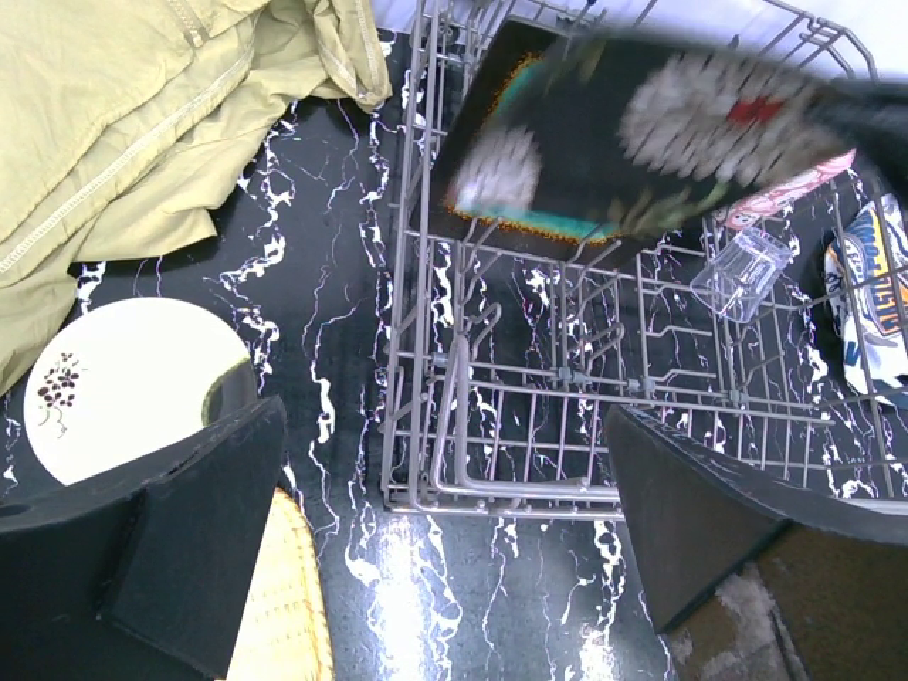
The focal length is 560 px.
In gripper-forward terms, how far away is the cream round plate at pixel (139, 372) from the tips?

16.8 cm

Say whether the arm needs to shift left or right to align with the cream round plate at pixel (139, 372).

left

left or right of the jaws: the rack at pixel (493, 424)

right

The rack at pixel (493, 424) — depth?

49.2 cm

